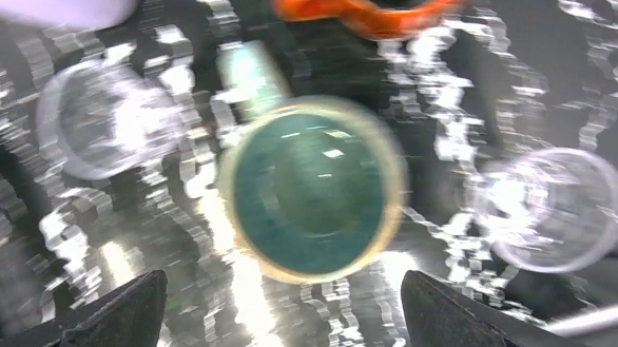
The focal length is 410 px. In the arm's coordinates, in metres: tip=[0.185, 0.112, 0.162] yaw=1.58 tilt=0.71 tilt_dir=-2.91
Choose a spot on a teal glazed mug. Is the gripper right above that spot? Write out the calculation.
Teal glazed mug: pixel (301, 139)
Going straight down, the gripper lands at: (326, 217)
Offset right in the picture ≈ -0.012 m
Offset up in the picture ≈ 0.053 m
Picture right, in the arm's axes = (cos(yaw), sin(yaw)) = (cos(1.58), sin(1.58)) = (-0.009, 1.000)
Picture up, in the arm's axes = (-sin(yaw), cos(yaw)) = (-1.000, -0.009)
Move = offset right · picture right + offset up · picture up = -0.012 · (-0.009, 1.000) + 0.053 · (-1.000, -0.009) = (-0.053, -0.012) m
New position = tip + move = (0.185, 0.112) + (-0.053, -0.012) = (0.132, 0.100) m
Length of the move = √((-0.053)² + (-0.012)²) = 0.054 m
Lined up (within 0.02 m)? 0.054 ≥ 0.02, so no
